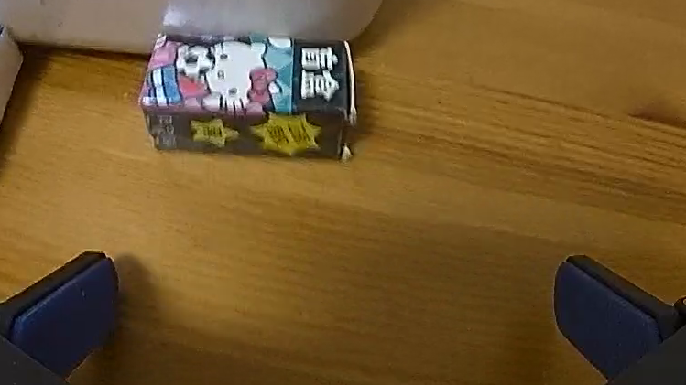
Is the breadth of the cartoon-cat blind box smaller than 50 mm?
Yes.
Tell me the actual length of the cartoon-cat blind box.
Roughly 50 mm.
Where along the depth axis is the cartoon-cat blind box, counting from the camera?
Roughly 160 mm.
